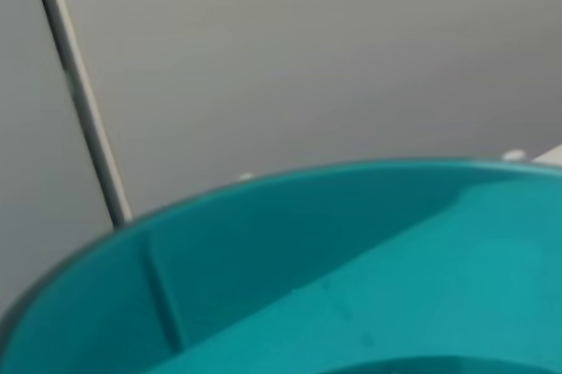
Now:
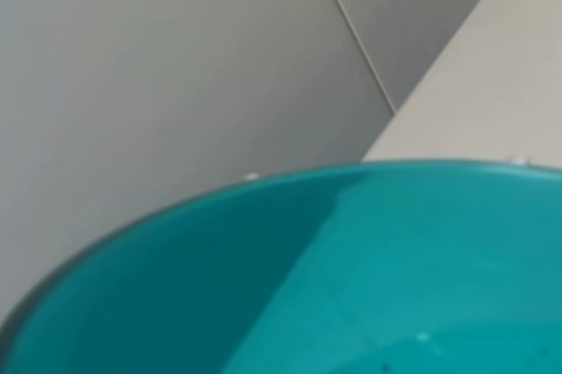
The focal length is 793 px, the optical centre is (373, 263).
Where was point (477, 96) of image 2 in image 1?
out of view
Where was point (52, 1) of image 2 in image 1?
out of view
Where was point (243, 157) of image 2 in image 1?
[495, 42]
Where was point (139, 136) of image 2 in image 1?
out of view
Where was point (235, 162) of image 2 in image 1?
[484, 43]
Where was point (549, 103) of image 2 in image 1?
out of view
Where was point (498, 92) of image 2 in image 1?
out of view
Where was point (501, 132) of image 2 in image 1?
out of view
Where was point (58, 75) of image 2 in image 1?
out of view
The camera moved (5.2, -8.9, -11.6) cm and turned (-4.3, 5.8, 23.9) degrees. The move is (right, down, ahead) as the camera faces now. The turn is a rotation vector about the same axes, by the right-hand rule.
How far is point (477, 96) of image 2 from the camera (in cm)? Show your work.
In image 1: out of view, so can't triangulate
Depth: about 52.0 cm
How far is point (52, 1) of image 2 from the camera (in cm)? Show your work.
In image 1: out of view, so can't triangulate
Depth: about 44.2 cm
